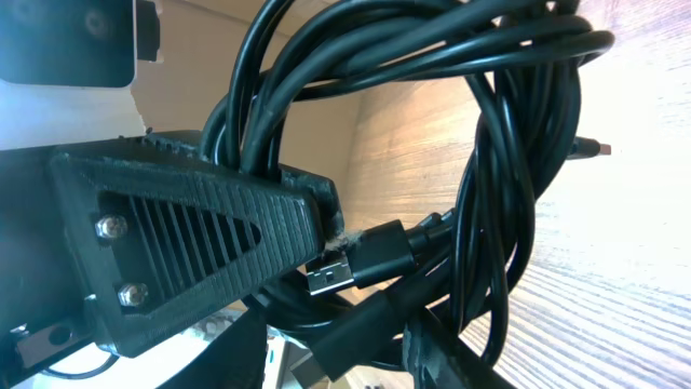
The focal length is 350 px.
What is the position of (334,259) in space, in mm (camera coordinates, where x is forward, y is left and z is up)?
(97, 2, -18)

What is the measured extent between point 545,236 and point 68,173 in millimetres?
306

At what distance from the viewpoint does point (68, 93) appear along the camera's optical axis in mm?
110

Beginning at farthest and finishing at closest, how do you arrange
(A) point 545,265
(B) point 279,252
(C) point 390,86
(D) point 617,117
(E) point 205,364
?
(C) point 390,86
(A) point 545,265
(D) point 617,117
(B) point 279,252
(E) point 205,364

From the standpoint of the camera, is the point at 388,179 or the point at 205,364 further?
the point at 388,179

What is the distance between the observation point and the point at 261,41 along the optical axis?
8.5 cm

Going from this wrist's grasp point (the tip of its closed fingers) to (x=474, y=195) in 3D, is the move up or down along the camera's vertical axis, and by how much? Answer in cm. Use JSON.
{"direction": "up", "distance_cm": 3.4}

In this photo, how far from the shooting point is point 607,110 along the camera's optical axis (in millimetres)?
250

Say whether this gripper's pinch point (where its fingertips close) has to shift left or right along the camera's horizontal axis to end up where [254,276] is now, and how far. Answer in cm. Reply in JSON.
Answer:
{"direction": "left", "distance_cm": 2.2}

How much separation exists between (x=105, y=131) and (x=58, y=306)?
5.7cm

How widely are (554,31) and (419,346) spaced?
7.5cm

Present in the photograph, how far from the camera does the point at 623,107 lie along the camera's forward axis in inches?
9.43

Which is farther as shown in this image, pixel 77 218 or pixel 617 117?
pixel 617 117

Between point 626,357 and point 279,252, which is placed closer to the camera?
point 279,252

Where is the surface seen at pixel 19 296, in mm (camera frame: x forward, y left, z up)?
(100, 92, -30)

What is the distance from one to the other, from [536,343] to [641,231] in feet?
0.371

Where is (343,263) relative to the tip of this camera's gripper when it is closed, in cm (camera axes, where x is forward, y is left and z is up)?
(0.1, -0.1, 1.6)

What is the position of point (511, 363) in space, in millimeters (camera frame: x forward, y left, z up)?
(288, -140, -141)

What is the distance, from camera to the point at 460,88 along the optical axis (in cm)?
45.3

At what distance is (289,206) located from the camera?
0.081m

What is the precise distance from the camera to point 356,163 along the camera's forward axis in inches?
32.87

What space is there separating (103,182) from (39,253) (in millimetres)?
32

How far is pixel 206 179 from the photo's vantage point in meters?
0.085

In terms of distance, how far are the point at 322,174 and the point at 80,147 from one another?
2.594 feet

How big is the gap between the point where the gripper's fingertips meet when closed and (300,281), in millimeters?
16

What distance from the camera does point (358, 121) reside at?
88.6 centimetres

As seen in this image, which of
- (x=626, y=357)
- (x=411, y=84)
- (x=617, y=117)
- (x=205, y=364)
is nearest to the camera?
(x=205, y=364)
